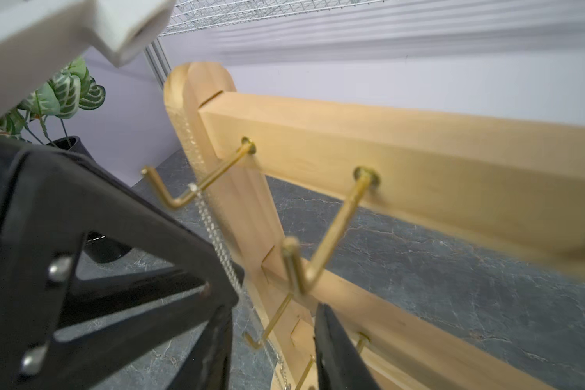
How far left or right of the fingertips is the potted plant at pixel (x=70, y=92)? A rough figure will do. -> Left: 10 inches
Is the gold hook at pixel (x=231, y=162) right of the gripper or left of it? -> Left
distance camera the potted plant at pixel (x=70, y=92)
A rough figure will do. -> About 14 inches
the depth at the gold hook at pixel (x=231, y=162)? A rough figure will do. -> About 3 inches
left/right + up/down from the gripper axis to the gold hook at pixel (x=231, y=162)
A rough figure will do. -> Left: 1 inch and up: 2 inches
